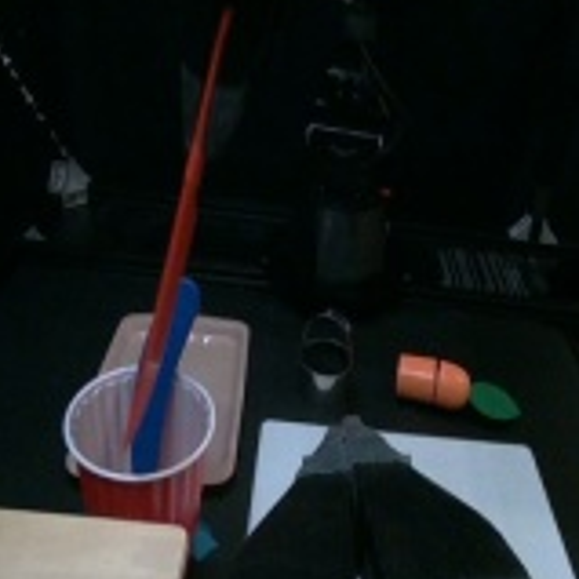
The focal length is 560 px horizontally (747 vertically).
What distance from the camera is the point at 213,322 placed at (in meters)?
0.716

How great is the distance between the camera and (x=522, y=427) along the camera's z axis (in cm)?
61.2

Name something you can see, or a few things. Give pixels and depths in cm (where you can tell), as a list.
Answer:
- blue knife (180, 351)
- red knife (180, 242)
- red cup (140, 497): 35.8 cm

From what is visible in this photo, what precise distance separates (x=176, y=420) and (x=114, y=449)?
47 millimetres

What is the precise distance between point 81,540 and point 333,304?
514 mm

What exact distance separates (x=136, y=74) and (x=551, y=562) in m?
0.835

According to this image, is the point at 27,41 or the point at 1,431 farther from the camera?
the point at 27,41

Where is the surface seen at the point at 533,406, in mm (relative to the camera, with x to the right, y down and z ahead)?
(291, 104, 643)

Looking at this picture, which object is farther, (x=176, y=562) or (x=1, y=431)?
(x=1, y=431)

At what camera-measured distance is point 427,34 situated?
0.920 metres

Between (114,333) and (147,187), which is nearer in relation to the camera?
(114,333)

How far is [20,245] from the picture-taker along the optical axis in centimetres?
85.1

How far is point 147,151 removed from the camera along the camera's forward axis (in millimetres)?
1026

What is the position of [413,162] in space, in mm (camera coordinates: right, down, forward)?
(218, -166, 993)

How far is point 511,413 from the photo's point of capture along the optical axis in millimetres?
616

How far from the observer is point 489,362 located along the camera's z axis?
0.699 meters

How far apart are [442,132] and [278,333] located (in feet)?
1.453

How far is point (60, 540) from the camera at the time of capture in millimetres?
308
